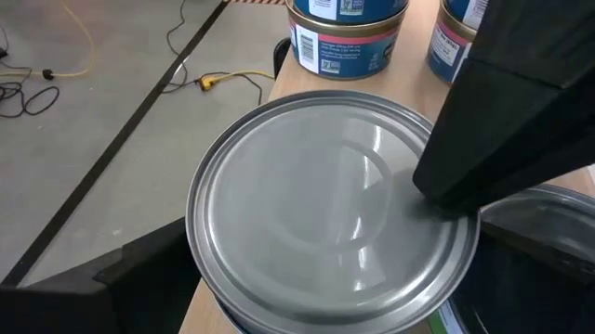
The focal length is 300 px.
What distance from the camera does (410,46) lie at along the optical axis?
24.3 cm

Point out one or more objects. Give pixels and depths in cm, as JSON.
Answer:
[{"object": "silver-topped tin", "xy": [324, 213], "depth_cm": 8.4}]

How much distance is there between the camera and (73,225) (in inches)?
48.82

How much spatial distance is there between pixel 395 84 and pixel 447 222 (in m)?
0.16

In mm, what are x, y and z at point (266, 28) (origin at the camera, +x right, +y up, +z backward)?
(-232, 980, -2058)

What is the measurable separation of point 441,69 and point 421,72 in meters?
0.01

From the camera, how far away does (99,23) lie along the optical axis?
216.4 centimetres

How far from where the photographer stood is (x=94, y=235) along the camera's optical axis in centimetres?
121.0

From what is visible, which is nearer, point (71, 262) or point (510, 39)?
point (510, 39)

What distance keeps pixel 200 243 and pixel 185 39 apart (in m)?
2.26

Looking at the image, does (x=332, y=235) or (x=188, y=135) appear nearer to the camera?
(x=332, y=235)

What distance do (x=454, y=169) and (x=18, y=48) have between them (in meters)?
2.87

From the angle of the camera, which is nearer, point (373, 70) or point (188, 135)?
point (373, 70)

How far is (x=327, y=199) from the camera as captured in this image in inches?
3.37

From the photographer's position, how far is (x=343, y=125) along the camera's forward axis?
0.326ft

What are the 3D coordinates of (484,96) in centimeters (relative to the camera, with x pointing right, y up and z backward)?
(4.1, 1.7, -6.7)

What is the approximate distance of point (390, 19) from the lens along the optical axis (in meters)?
0.19

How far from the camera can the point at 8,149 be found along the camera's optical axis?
149.7 cm
